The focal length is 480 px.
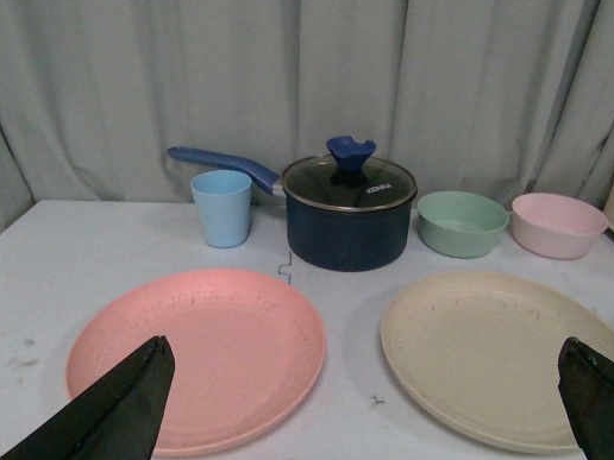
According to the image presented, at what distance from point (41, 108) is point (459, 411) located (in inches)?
24.12

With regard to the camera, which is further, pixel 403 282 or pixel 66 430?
pixel 403 282

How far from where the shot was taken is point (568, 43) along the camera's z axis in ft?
1.869

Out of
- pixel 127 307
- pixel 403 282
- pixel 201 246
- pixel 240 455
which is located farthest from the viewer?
pixel 201 246

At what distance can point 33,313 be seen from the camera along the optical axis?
50.9 centimetres

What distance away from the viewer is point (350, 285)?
21.88 inches

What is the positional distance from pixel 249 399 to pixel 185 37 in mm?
424

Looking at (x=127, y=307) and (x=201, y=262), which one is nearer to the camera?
(x=127, y=307)

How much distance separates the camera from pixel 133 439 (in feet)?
0.273

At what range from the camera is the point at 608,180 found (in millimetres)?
676

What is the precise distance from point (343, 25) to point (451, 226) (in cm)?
30.8

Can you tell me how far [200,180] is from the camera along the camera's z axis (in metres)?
0.624

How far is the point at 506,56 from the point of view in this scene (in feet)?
1.946

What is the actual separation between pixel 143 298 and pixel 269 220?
25.2 centimetres

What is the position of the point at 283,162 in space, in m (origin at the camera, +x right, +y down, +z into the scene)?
(-0.032, -0.094, 0.667)

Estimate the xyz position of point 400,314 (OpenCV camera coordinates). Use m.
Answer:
(0.094, 0.085, 0.475)

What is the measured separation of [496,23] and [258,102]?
12.06 inches

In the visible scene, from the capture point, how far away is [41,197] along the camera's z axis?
2.378 feet

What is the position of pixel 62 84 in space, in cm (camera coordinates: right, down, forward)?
(-31.5, -18.7, 61.7)

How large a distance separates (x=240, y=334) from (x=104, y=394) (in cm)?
40.3

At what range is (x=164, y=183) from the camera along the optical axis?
69.5 cm

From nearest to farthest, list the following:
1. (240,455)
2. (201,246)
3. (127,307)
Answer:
(240,455) < (127,307) < (201,246)

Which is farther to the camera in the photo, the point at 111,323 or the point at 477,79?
the point at 477,79
